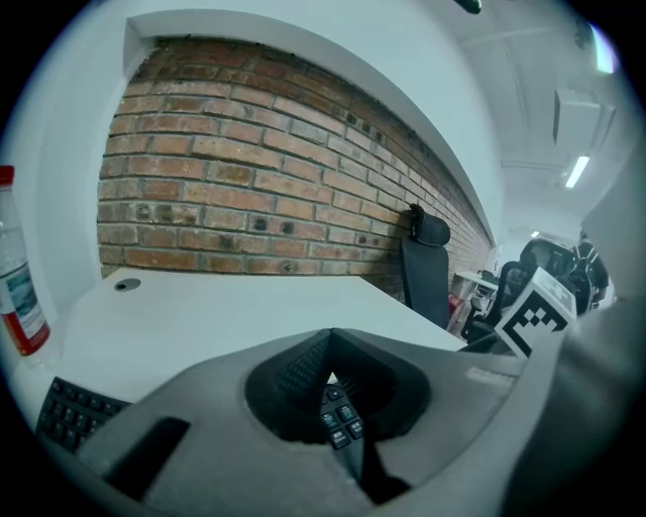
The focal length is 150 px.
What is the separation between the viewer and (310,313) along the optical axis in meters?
0.309

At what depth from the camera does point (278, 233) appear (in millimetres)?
419

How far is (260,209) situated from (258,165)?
0.118 meters

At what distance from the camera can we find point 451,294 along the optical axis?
1230 millimetres

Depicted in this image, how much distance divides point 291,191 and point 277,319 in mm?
330

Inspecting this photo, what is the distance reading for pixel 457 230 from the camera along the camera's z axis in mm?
1051

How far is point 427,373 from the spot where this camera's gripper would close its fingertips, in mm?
71

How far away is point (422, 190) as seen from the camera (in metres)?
0.675

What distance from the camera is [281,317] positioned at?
10.82 inches

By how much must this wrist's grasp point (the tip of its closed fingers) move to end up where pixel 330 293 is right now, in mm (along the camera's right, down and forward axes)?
(4, 47, 305)

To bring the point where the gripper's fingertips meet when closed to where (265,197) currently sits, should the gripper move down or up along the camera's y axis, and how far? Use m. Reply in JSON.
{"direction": "up", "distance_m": 0.212}

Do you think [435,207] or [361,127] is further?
[435,207]

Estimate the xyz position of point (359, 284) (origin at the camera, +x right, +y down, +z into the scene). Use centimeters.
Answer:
(11.8, 9.6, 52.2)

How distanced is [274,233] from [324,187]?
20.7cm

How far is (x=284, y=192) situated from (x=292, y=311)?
0.309 m

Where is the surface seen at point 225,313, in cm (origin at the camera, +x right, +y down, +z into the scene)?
(-18.4, 10.4, 24.1)

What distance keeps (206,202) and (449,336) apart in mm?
676

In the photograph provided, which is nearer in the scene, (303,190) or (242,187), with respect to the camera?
(242,187)

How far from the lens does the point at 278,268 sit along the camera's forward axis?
44.7 centimetres

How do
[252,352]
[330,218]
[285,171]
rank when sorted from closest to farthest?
[252,352] < [285,171] < [330,218]

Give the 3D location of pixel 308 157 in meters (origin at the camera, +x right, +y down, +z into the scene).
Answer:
(-0.051, -0.289, 0.394)

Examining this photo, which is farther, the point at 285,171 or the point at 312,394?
the point at 285,171

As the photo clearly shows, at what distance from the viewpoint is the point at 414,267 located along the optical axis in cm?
51.0

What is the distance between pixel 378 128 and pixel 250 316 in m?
0.716

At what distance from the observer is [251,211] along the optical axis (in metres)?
0.370

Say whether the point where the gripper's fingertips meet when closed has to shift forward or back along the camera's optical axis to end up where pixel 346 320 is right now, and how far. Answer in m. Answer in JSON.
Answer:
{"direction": "forward", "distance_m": 0.198}

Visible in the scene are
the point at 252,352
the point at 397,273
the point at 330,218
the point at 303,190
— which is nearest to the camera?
the point at 252,352
